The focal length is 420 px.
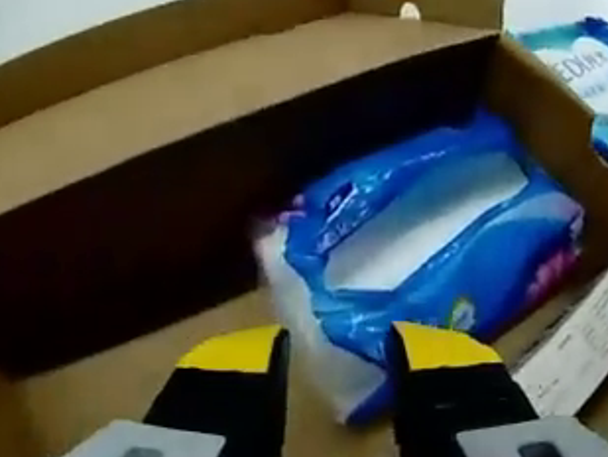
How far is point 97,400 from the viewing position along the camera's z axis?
169 mm

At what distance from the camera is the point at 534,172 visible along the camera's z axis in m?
0.168

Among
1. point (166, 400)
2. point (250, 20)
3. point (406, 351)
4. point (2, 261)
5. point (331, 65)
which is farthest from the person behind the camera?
point (250, 20)

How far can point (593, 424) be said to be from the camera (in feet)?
0.341

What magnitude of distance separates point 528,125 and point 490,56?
0.122 ft

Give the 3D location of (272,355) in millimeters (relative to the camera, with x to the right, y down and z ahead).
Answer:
(-8, 31, 97)

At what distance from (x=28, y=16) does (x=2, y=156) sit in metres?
0.260

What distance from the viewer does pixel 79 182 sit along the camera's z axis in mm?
122

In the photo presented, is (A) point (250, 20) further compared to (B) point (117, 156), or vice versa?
(A) point (250, 20)

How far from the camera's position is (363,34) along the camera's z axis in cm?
20.2

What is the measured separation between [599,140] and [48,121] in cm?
32.4

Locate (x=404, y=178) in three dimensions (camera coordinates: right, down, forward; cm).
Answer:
(3.8, -1.9, 15.5)

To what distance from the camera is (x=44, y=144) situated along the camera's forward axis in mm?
163

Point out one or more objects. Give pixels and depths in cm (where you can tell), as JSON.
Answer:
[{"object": "white card", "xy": [587, 335], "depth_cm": 12.3}, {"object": "brown shoe box", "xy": [189, 97]}, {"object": "soft blue tissue pack", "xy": [416, 247], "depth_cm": 14.6}]

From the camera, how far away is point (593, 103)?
0.212 meters

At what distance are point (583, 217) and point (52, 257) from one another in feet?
0.737

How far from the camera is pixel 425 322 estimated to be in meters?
0.136

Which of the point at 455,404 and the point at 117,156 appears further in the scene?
the point at 117,156
